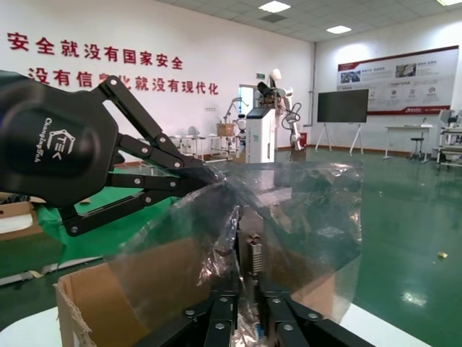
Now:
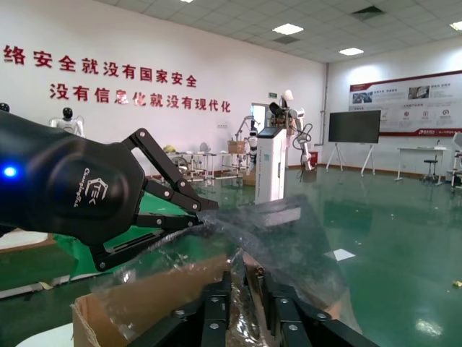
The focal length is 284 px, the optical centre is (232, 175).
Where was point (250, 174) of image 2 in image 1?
[240, 156]
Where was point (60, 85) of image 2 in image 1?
[39, 69]
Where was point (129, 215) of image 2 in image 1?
[102, 174]
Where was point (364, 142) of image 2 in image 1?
[352, 122]
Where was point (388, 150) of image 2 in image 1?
[375, 129]
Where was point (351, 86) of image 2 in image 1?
[339, 65]
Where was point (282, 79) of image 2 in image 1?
[270, 59]
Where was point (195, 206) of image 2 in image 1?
[177, 164]
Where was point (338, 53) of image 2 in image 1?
[326, 31]
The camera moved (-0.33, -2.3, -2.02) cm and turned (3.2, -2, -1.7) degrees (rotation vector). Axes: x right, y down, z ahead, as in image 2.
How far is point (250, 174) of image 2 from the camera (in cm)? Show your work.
Match in image 1: (240, 156)
Lens distortion: small
Without the rotation = (240, 156) rotated by (-3.2, 2, 1.7) degrees = (250, 172)
Parallax in y = 172 − 174 = -2 px, too small to triangulate
Estimated depth ≈ 562.5 cm
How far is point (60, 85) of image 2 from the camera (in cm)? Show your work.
Match in image 1: (39, 69)
Lens distortion: small
Without the rotation = (39, 69) rotated by (-3.2, 2, 1.7) degrees = (59, 84)
Parallax in x = 59 − 60 = -1 px, too small to triangulate
Estimated depth ≈ 482.4 cm
